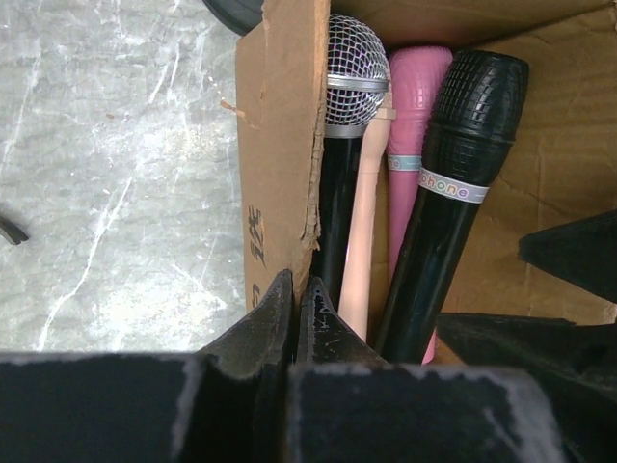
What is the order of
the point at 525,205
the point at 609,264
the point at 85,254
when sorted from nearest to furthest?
the point at 609,264, the point at 525,205, the point at 85,254

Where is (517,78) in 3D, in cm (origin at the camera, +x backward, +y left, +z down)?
(-19.5, -10.0, -7.3)

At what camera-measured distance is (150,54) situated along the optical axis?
0.256m

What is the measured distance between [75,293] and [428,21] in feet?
0.862

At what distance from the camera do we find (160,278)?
0.280 m

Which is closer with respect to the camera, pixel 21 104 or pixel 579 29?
pixel 579 29

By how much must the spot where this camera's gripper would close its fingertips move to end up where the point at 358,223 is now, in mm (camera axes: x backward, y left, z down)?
(-78, -29, -23)

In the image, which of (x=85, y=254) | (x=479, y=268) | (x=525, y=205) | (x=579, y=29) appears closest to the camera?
(x=579, y=29)

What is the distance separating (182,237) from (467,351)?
0.196 meters

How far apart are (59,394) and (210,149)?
0.251m

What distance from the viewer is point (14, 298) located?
26.8cm

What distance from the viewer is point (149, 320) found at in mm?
284

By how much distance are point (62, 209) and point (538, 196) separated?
0.278 meters

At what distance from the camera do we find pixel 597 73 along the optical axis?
0.179 m

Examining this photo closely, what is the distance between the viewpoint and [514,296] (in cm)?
22.3

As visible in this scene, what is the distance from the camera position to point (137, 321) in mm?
283

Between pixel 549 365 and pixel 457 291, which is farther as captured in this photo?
pixel 457 291

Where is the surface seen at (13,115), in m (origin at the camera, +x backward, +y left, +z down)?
(-0.250, 0.176, -0.069)

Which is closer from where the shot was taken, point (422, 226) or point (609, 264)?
point (609, 264)

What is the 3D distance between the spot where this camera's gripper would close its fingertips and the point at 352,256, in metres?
0.085

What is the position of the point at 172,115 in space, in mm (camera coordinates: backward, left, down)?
(-264, 86, -73)

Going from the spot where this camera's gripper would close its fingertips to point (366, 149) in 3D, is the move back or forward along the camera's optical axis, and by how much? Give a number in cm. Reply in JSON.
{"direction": "forward", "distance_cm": 6.5}

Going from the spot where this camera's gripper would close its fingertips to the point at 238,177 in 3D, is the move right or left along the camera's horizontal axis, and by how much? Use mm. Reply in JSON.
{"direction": "left", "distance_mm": 44}

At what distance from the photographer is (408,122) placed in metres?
0.224

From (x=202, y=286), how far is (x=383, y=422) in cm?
26.7

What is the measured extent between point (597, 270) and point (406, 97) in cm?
12.3

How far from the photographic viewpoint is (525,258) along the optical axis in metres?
0.185
